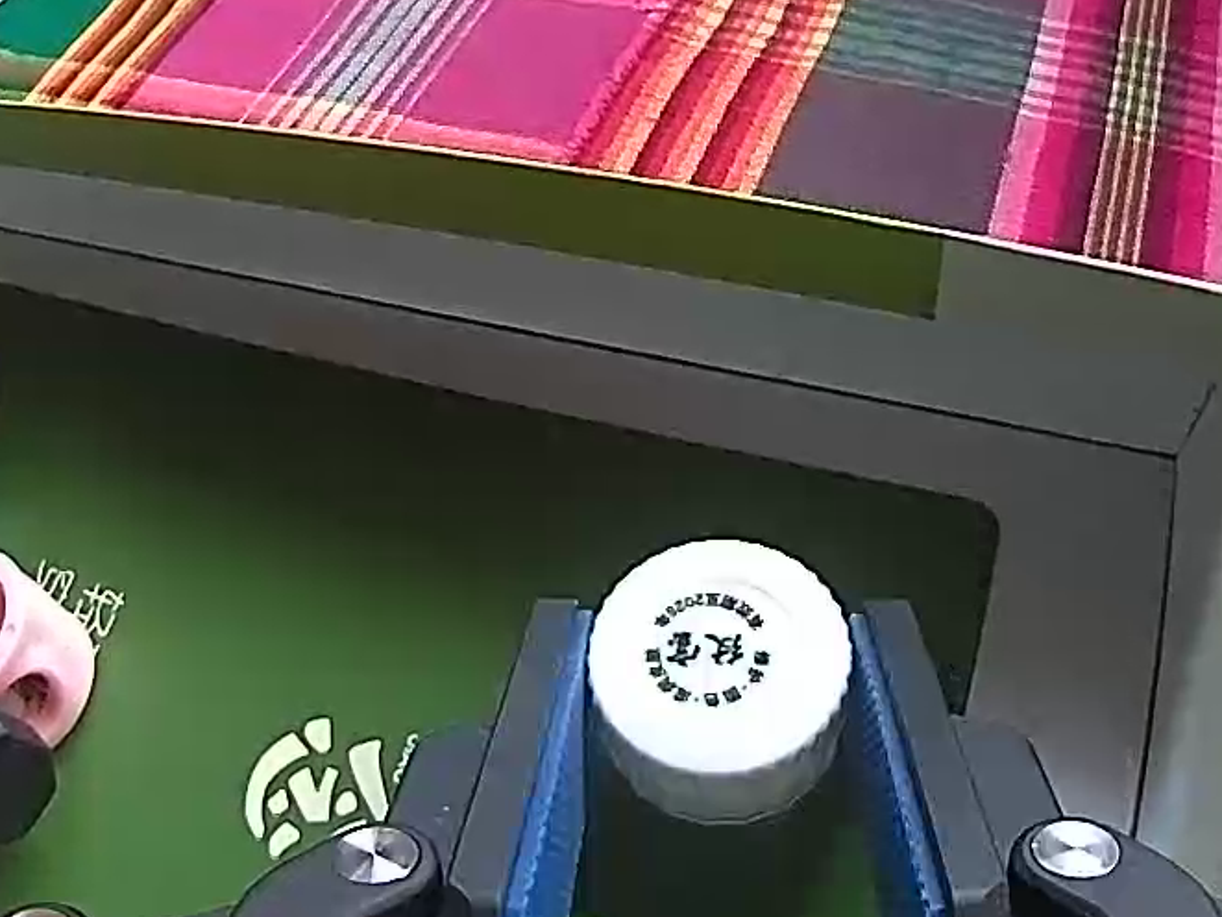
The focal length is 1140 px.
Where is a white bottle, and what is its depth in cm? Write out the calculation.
Position in the image: (716, 675)
Edge pixels: (720, 538), (720, 823)
Size in pixels = 823 - 538 = 285 px
Physical size ~ 3.0 cm
Distance = focal length * physical size / size in pixels = 1140 * 3.0 / 285 = 12.0 cm
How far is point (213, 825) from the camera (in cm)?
12.1
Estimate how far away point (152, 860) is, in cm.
11.8
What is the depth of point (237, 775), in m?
0.125
